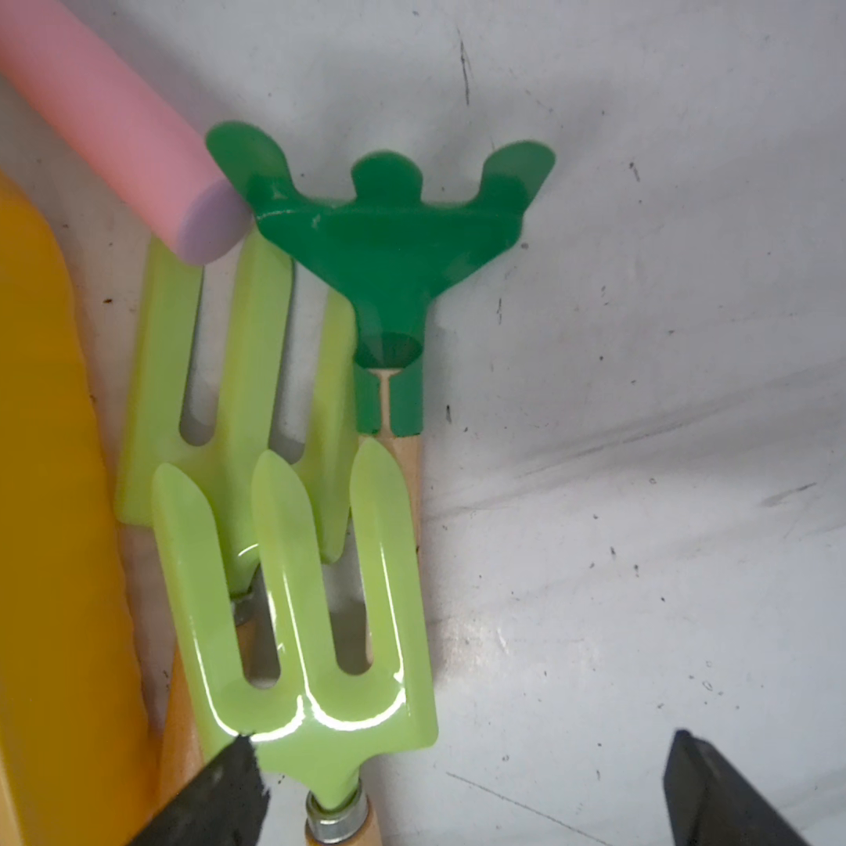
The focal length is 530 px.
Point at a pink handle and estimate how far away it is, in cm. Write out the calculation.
Position in the image: (142, 148)
Edge pixels: (68, 141), (136, 74)
Span in the image = √((136 − 68)² + (141 − 74)²) = 95 px
Real span ≈ 2.3 cm
Distance = focal length × real span / span in the image = 530 × 2.3 / 95 = 12.8 cm
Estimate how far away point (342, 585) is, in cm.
16.4
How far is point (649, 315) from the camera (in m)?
0.152
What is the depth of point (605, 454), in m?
0.160
